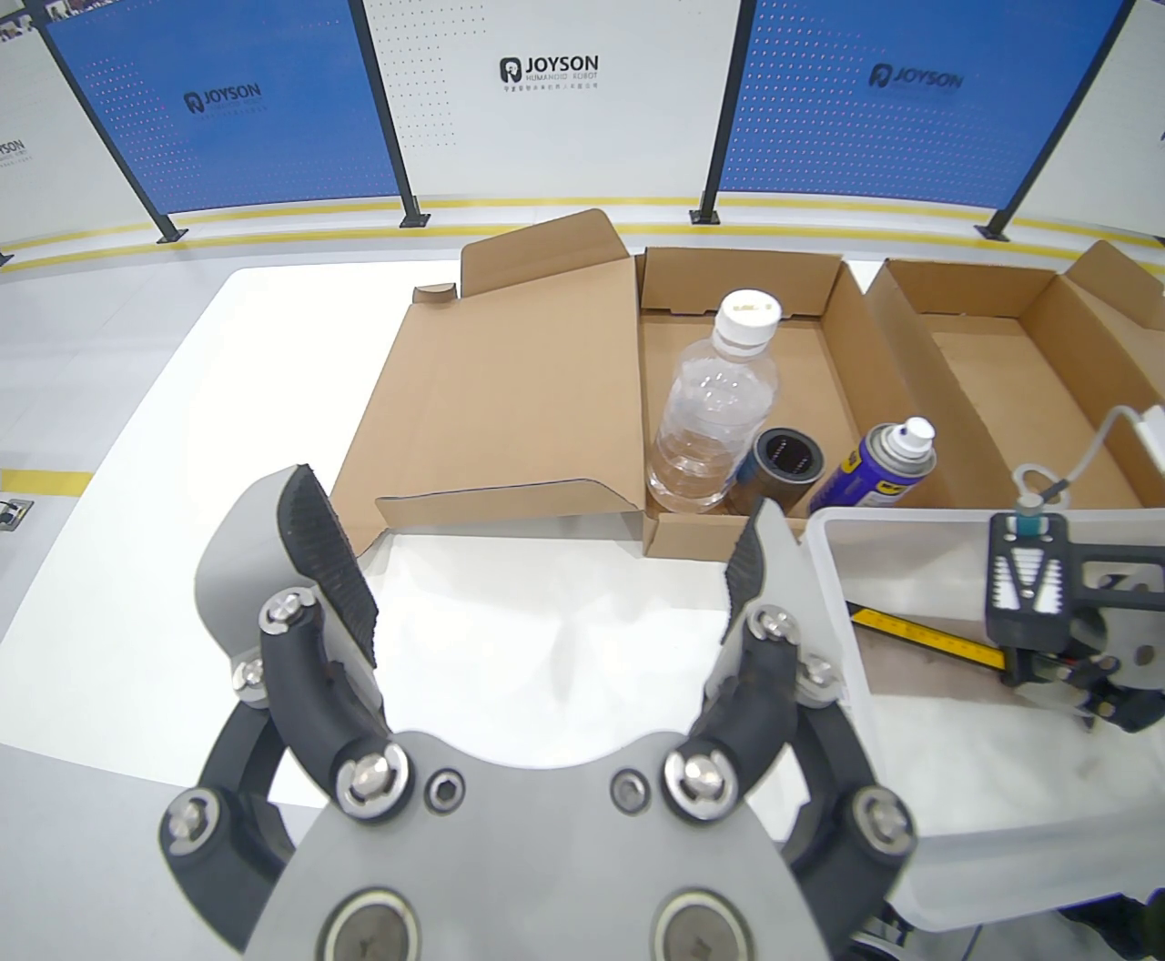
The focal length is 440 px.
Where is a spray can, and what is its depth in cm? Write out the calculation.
Pixel: (875, 472)
Edge pixels: (854, 451), (901, 499)
Apparent size = sqrt((901 - 854)**2 + (499 - 451)**2) = 67 px
Physical size ~ 4.5 cm
Depth = focal length * physical size / apparent size = 440 * 4.5 / 67 = 29.6 cm
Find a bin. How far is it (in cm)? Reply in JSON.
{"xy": [908, 521], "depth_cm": 25.3}
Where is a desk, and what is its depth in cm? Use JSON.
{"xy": [548, 621], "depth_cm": 32.5}
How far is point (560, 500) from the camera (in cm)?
28.7
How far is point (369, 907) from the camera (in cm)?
4.6
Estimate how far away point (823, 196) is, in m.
2.01
